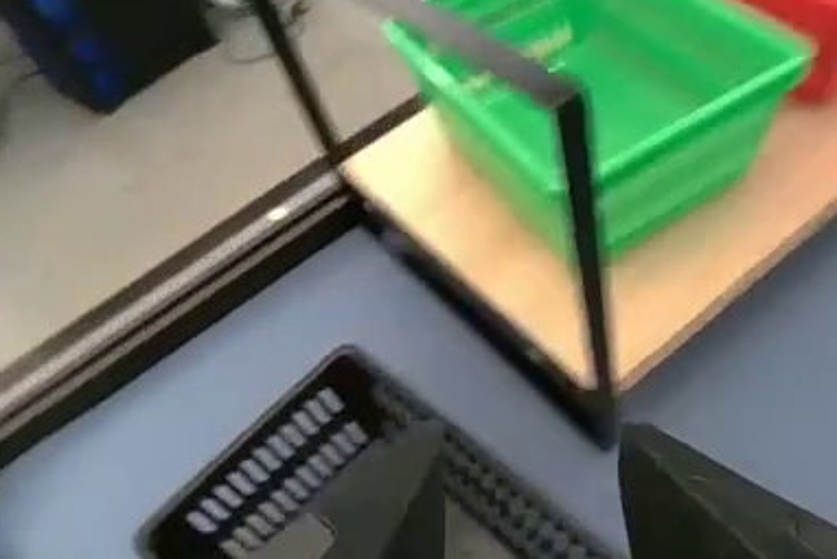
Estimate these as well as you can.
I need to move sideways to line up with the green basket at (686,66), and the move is 86 mm to the right.
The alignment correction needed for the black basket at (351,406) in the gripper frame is 59 mm to the left and 75 mm down.
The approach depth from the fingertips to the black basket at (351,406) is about 176 mm.
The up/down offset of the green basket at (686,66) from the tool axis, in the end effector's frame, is 60 mm up.
